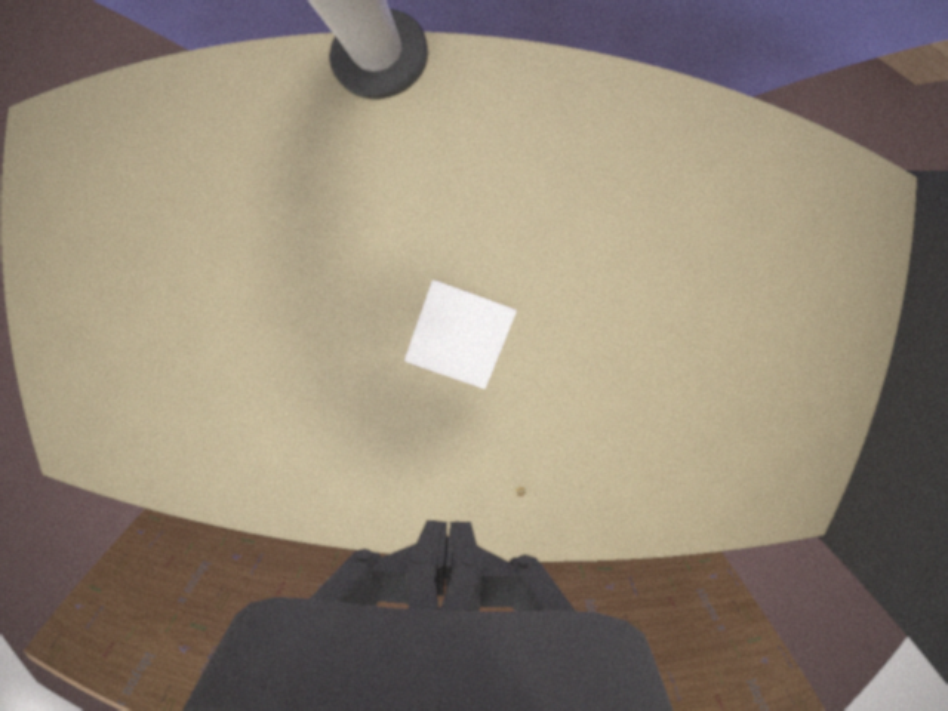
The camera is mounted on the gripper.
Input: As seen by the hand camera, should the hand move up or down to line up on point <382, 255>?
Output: up
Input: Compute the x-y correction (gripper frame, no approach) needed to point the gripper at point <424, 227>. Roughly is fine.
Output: left: 39mm, up: 105mm
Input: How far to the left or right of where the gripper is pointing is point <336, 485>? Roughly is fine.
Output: left: 146mm
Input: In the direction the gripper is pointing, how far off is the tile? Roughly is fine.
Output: 296mm
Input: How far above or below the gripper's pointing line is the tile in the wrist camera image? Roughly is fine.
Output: up: 5mm
